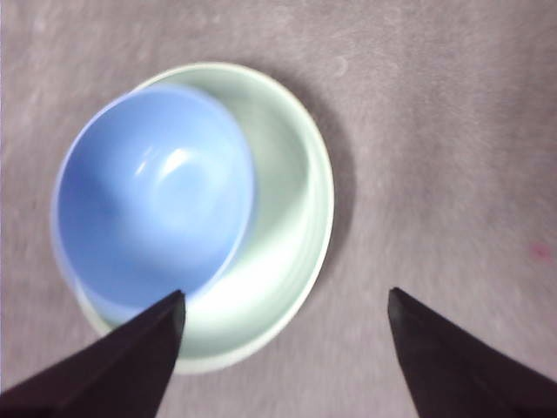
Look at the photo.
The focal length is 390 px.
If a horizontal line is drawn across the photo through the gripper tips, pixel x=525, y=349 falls below it.
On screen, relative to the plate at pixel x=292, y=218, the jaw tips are lower.
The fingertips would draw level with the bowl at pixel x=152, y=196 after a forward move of 18.2 centimeters.
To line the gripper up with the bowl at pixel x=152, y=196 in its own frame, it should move 10.3 centimeters to the left and 2.9 centimeters down.
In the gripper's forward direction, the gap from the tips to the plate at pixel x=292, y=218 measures 14.1 centimeters.
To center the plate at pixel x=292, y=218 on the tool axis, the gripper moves 0.4 centimeters to the right and 3.1 centimeters down.
